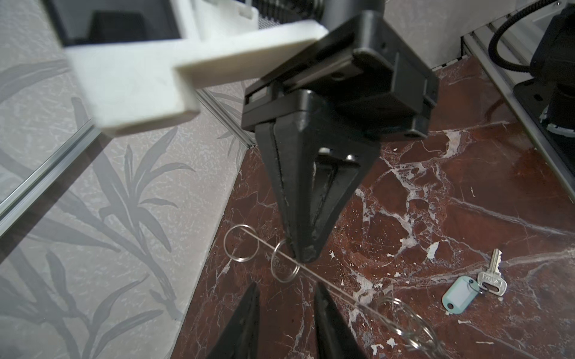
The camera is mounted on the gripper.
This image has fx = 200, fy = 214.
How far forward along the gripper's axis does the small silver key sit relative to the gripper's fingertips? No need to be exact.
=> About 107 mm, forward only.
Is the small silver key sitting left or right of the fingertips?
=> I'd say right.
